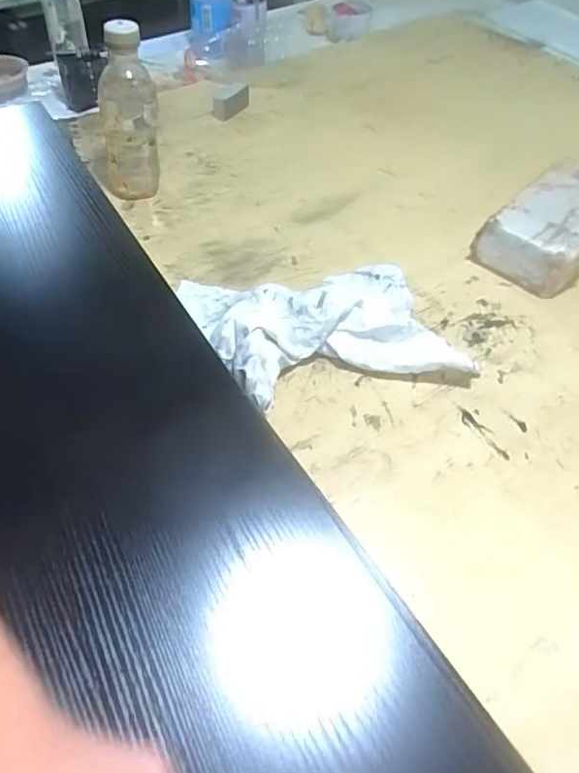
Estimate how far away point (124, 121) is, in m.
0.673
